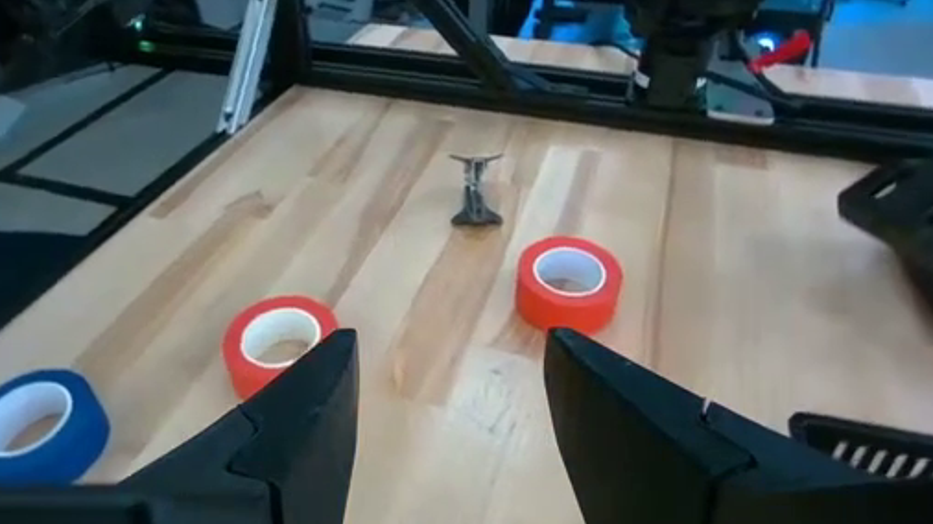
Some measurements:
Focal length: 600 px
Q1. How far do I need to slide sideways to line up with the blue tape roll at (45, 393)? No need to be exact. Reply in plain English.
A1. The lateral offset of the blue tape roll at (45, 393) from the gripper fingertips is 19 cm to the left.

Q2. What is the projected distance from the fingertips to the blue tape roll at (45, 393) along the approach direction? No need to be exact. Reply in plain English.
A2. The remaining forward travel before the fingers are even with the blue tape roll at (45, 393) is 16 cm.

